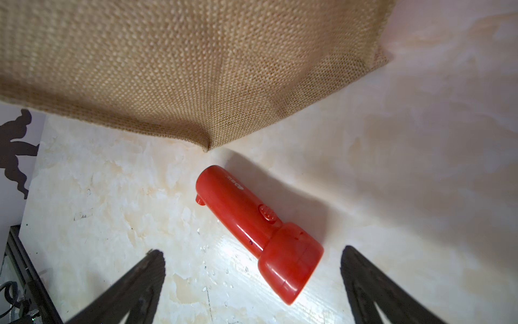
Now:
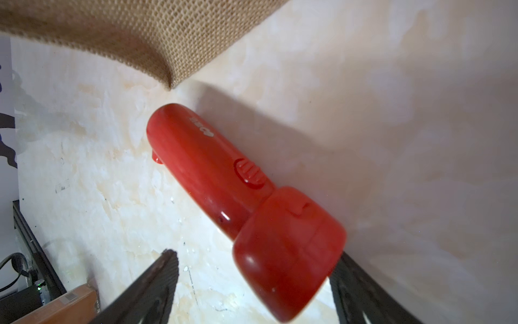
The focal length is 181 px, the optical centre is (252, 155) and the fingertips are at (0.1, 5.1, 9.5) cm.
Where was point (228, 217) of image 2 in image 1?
[254, 241]
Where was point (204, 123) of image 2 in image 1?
[235, 180]
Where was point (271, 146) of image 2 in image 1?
[278, 196]
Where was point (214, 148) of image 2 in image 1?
[244, 198]
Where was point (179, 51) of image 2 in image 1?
[221, 133]
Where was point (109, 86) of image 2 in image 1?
[153, 139]
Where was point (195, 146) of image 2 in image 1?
[232, 196]
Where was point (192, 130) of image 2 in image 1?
[229, 184]
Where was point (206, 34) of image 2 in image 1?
[241, 128]
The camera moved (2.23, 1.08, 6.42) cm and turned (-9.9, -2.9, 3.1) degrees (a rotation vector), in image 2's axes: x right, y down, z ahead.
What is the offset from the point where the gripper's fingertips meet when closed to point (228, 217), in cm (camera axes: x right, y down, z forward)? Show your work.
Match in image 1: (254, 241)
Lens distortion: small
Corrected for the turn = (254, 241) rotated by (9.9, 2.9, -3.1) degrees = (266, 205)
Disparity in x = 266 - 228 = 38 px
Pixels from centre = 266 - 252 = 14 px
Depth = (focal length * move right - pixels from centre * move ahead) / disparity = (181 * 2.23 - 14 * 6.42) / 38 = (403.63 - 89.88) / 38 = 313.75 / 38 = 8.3 cm
Right of the camera: about -1.1 cm
Down from the camera: about 2.6 cm
Offset = (right, down, depth) - fingertips = (-1.1, 2.6, 8.3) - (0.1, 5.1, 9.5) = (-1.2, -2.5, -1.2) cm
If I closed now, would that point be between the fingertips? no
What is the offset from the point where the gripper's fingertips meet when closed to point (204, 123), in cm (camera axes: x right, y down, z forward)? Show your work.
Match in image 1: (235, 180)
Lens distortion: small
Corrected for the turn = (235, 180) rotated by (9.9, 2.9, -3.1) degrees = (245, 149)
Disparity in x = 245 - 204 = 41 px
Pixels from centre = 245 - 252 = -7 px
Depth = (focal length * move right - pixels from centre * move ahead) / disparity = (181 * 2.23 - (-7) * 6.42) / 41 = (403.63 - (-44.94)) / 41 = 448.57 / 41 = 10.9 cm
Right of the camera = (x - centre x) * depth / focal length = (204 - 252) * 10.9 / 181 = -2.9 cm
Down from the camera = (y - centre y) * depth / focal length = (123 - 155) * 10.9 / 181 = -1.9 cm
Offset = (right, down, depth) - fingertips = (-2.9, -1.9, 10.9) - (0.1, 5.1, 9.5) = (-3.0, -7.0, 1.4) cm
If I closed now, would that point be between the fingertips? no
